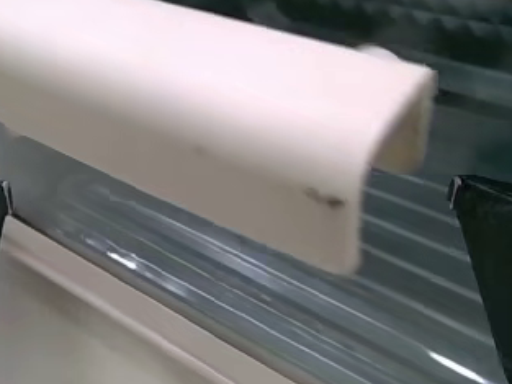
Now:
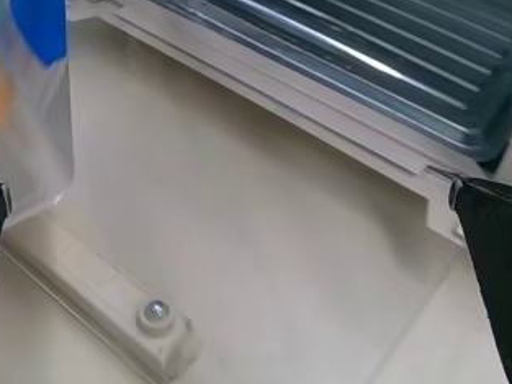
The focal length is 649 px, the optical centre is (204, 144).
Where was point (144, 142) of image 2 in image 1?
out of view
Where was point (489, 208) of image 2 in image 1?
on the gripper
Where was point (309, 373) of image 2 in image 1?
out of view
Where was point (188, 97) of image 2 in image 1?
[128, 378]
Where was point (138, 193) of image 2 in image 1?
out of view
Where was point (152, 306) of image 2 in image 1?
out of view
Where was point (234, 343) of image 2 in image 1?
out of view
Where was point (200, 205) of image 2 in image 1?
out of view
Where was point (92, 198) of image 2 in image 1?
out of view
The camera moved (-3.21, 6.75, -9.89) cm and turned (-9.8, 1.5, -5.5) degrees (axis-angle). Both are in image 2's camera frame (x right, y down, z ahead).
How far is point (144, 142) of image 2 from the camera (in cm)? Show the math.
In image 1: out of view, so can't triangulate
Depth by eye ~ 32.6 cm
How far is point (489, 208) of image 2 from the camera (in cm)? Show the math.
In image 1: it moves with the camera, so can't triangulate
Depth by eye ~ 9.2 cm
